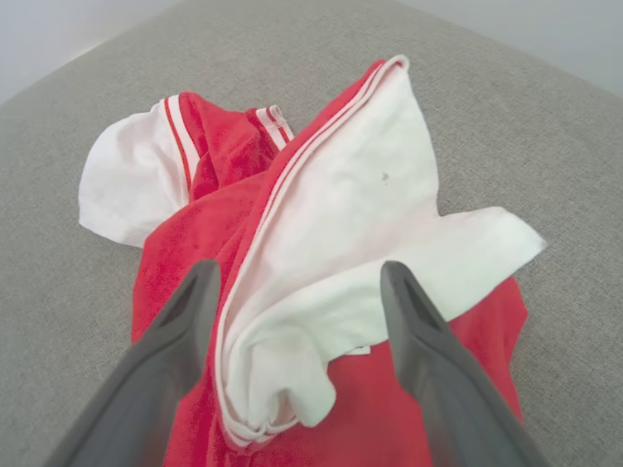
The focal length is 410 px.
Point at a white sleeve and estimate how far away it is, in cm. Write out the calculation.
Position in the image: (134, 175)
Opposite edges: (79, 196), (186, 162)
Size in pixels = sqrt((186 - 79)^2 + (196 - 162)^2) = 112 px
Physical size: about 7.2 cm
Distance from the camera = focal length * physical size / size in pixels = 410 * 7.2 / 112 = 26.4 cm
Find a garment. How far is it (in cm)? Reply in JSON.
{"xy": [307, 206], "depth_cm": 14.0}
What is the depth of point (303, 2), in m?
0.439
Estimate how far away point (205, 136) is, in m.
0.269
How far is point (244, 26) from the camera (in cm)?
41.7
